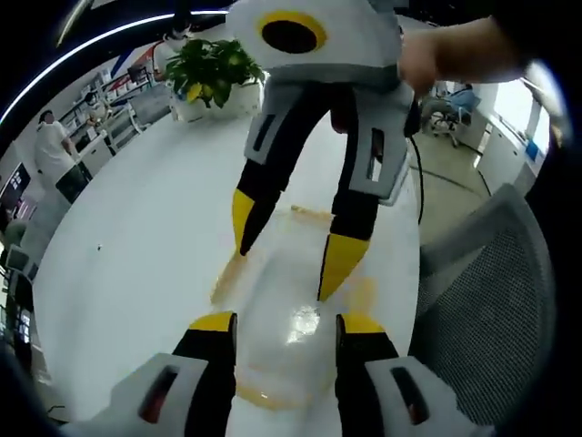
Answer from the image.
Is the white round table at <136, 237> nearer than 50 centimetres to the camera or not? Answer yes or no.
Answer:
Yes
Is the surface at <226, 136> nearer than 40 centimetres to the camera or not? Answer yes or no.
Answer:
No
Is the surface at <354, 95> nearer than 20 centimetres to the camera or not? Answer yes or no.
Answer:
Yes
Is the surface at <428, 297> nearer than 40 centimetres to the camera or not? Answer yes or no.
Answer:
Yes
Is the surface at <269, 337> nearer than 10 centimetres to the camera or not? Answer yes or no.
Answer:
No
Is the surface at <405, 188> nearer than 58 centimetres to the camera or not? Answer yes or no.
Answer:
Yes
